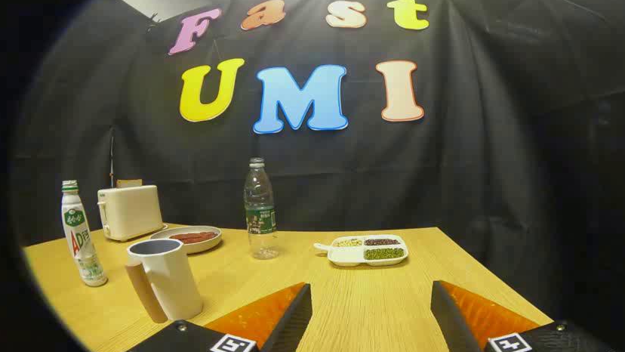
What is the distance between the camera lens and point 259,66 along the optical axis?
90.1 cm

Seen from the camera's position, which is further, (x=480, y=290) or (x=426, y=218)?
(x=426, y=218)

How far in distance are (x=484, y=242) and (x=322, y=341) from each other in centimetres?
77.4

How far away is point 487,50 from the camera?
668 millimetres

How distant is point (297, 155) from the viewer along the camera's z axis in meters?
0.868

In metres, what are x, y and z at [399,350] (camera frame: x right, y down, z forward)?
(0.067, 0.188, 0.165)

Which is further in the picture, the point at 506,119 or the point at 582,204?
the point at 506,119

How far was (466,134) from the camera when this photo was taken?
0.722 meters

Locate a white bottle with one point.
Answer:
[81,233]

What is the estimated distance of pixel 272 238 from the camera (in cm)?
50.3

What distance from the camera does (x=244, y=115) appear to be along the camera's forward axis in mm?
904

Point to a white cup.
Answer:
(169,278)

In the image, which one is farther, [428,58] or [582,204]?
[428,58]

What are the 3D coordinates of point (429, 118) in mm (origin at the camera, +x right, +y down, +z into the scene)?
(402, -241, 789)

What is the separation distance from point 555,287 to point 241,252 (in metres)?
0.937

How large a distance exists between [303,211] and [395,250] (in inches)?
18.95

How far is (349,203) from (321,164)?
0.182m

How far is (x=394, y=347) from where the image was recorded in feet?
0.570

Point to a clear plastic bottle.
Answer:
[260,209]

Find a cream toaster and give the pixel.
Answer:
[129, 211]

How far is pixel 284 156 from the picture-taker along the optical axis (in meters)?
0.876
